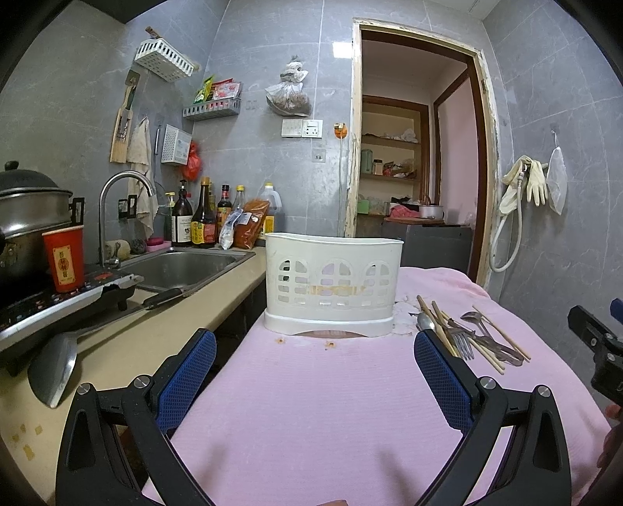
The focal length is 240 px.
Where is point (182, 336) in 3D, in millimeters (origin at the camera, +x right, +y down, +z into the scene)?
(-168, 94, 264)

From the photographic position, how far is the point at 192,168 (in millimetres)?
888

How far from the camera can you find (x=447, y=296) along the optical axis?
47.4 cm

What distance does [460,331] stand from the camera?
311mm

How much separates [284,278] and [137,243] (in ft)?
2.25

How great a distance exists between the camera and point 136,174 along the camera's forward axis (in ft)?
1.49

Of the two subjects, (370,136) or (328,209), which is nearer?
(328,209)

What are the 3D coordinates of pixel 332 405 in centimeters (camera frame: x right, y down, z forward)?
(1.8, 12.8, 18.7)

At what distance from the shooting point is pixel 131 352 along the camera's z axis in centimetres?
20.5

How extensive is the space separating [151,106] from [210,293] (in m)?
0.80

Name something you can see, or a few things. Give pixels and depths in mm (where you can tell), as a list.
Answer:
- spatula (55, 370)
- red cup (64, 259)
- white slotted utensil holder (334, 286): 296 mm
- pink cloth (312, 409): 182 mm
- sink (183, 269): 767 mm

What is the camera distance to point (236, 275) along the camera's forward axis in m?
0.54

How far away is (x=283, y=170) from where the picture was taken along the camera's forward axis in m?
0.94

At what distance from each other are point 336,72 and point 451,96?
1293 mm

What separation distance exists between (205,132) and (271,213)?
1.819 ft

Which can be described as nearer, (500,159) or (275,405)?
(275,405)

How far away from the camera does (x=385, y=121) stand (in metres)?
2.05

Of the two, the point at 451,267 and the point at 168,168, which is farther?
the point at 451,267
